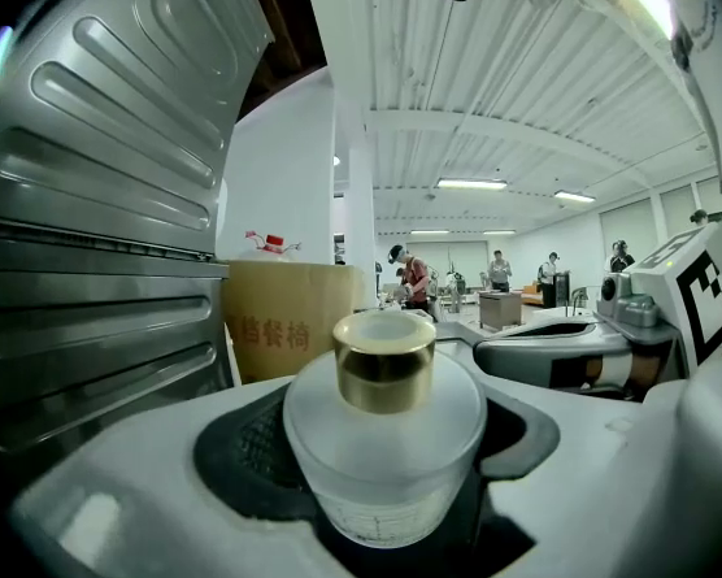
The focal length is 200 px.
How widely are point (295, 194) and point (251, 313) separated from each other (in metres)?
0.852

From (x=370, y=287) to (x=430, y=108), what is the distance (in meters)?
1.995

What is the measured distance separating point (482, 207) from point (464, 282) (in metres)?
1.890

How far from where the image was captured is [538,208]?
137.50 inches

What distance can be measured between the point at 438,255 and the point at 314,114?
13.799 feet

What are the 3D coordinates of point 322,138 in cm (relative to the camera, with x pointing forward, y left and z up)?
(111.2, 27.5, 100.7)

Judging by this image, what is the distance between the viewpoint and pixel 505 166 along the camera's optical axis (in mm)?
2287

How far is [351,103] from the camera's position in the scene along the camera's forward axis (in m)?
1.274

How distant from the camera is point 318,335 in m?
0.589

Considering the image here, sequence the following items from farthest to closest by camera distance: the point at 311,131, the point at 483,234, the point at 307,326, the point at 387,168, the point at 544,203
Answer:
the point at 483,234
the point at 544,203
the point at 387,168
the point at 311,131
the point at 307,326

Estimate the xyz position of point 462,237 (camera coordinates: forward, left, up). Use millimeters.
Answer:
(4517, -2597, 1332)

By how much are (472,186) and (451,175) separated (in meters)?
0.504

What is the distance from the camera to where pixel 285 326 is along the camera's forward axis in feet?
1.937

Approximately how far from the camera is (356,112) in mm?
1382

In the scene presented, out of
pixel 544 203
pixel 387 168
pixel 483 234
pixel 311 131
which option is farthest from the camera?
pixel 483 234

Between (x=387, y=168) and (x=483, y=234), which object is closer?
(x=387, y=168)

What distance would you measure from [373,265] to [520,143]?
2562 mm

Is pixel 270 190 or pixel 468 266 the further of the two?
pixel 468 266

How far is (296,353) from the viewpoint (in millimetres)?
594

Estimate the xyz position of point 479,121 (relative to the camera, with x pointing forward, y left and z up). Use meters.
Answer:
(1.459, -1.232, 1.796)

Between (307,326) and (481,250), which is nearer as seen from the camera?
(307,326)

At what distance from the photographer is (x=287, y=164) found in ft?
3.676

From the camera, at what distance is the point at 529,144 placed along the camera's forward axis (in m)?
1.673
